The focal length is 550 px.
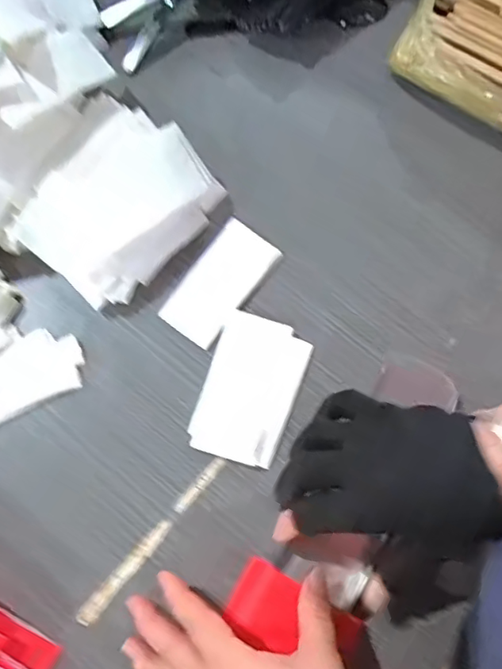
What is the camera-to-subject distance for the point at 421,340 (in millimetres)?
400

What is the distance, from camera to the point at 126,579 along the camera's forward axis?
352 mm

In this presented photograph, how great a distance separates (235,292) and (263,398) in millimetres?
82

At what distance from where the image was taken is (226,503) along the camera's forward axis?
369 mm

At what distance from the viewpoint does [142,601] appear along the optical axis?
33.4cm

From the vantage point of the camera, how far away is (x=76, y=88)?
1.384 ft

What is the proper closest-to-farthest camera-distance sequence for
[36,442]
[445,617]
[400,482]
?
[400,482], [445,617], [36,442]

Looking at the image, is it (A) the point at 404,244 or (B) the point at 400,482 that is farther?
(A) the point at 404,244

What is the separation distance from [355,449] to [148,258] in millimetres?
206

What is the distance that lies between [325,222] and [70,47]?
0.226 metres

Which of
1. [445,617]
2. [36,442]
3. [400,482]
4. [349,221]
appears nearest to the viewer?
[400,482]

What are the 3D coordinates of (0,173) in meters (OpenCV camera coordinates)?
(-0.173, -0.110, 0.392)

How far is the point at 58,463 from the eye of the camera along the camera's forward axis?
38.0 cm

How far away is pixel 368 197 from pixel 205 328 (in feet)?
0.531

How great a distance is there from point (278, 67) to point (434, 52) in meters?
0.123

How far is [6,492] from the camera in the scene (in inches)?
14.66

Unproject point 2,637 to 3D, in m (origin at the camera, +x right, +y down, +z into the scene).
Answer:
(-0.156, 0.190, 0.326)

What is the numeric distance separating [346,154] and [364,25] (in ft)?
0.421

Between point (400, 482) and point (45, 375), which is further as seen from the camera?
point (45, 375)

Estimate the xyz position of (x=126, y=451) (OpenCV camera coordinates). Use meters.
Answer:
(-0.088, 0.082, 0.379)

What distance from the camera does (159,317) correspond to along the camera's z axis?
0.406 meters

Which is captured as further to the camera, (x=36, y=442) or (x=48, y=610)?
(x=36, y=442)

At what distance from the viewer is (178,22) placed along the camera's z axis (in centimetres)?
48.4
